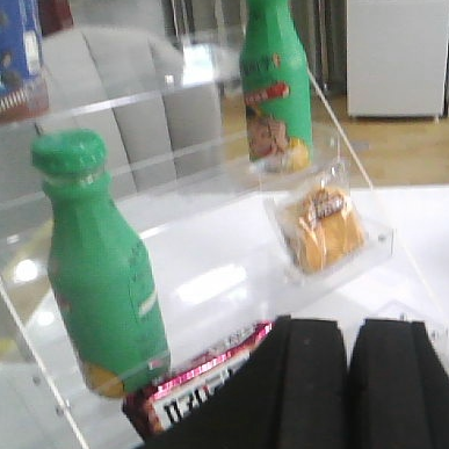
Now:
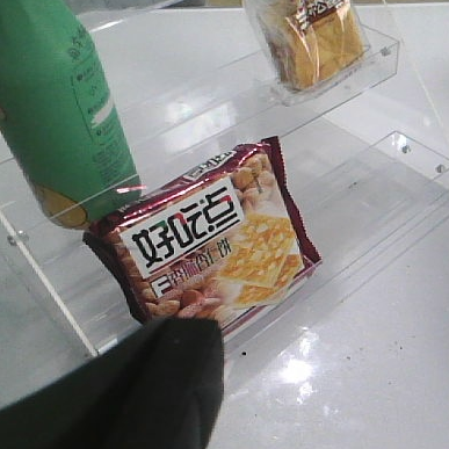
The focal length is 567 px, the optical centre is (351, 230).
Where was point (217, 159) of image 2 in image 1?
[238, 337]
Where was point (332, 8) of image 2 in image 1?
[337, 211]
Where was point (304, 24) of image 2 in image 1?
[314, 223]
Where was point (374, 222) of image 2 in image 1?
hidden
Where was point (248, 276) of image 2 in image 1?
hidden
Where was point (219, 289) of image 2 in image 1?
out of view
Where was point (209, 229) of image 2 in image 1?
hidden
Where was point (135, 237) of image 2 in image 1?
[165, 407]
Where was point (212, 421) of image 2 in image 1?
on the gripper
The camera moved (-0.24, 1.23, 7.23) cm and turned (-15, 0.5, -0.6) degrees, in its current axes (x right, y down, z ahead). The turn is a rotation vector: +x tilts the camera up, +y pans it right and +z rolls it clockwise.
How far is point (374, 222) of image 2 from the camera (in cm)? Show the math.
Match in image 1: hidden, so can't triangulate
Estimated depth ≈ 53.2 cm
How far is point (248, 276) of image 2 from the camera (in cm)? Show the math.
Match in image 1: hidden, so can't triangulate
Estimated depth ≈ 42.0 cm
